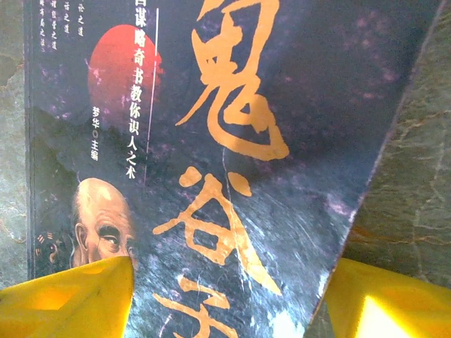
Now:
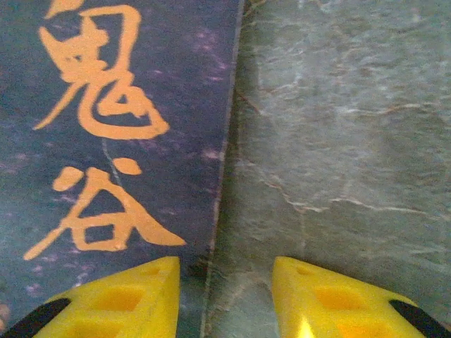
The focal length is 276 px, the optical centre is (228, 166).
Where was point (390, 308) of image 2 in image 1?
on the gripper
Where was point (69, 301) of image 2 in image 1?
on the gripper
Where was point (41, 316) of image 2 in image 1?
on the gripper
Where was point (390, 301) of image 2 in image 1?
on the gripper
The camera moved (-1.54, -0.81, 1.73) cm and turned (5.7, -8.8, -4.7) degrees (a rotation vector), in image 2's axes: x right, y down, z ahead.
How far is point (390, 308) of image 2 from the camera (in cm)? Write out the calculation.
In image 1: it moves with the camera, so can't triangulate
Depth by eye: about 6.1 cm
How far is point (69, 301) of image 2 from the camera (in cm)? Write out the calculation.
In image 1: it moves with the camera, so can't triangulate
Depth by eye: about 6.3 cm
